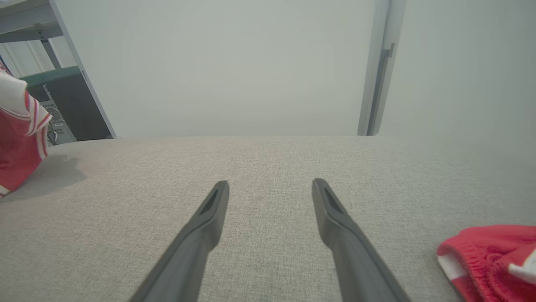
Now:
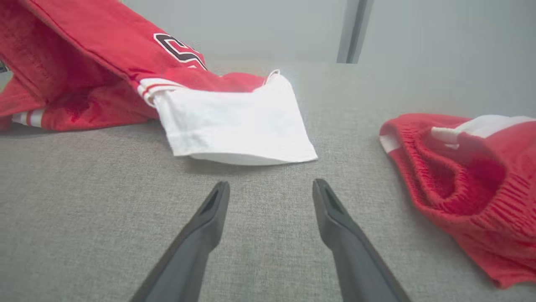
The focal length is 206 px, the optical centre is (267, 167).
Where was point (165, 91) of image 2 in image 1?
hidden
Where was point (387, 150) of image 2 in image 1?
[450, 276]
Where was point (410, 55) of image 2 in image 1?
[436, 116]
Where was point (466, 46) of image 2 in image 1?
[495, 104]
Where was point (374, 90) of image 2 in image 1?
[415, 178]
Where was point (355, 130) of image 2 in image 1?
[405, 241]
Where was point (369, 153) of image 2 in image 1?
[428, 279]
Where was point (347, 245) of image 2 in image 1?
on the gripper
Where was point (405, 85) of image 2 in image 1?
[447, 167]
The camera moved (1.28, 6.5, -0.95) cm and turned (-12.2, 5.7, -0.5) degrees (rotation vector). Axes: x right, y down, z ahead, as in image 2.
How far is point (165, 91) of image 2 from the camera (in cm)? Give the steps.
Same point in image 1: hidden, so can't triangulate
Depth by eye: about 15.1 cm
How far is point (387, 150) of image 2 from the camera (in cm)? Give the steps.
Same point in image 1: (450, 276)
Lens distortion: too large to triangulate
Depth by eye: about 18.7 cm
